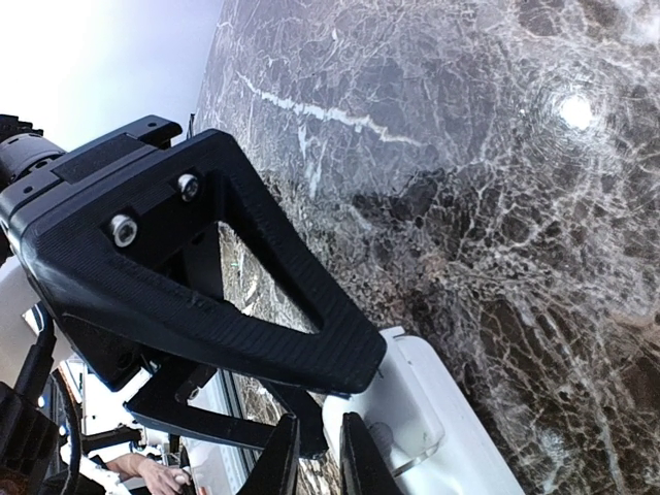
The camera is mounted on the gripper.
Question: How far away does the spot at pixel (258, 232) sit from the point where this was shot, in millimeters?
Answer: 90 mm

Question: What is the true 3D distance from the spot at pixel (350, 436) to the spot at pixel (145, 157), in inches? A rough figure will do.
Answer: 3 in

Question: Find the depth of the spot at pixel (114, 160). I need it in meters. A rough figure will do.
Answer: 0.08 m

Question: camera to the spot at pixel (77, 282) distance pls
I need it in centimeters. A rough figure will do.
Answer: 6 cm

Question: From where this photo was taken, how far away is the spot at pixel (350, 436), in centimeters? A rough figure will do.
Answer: 8 cm

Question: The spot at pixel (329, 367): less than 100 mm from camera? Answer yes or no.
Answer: yes

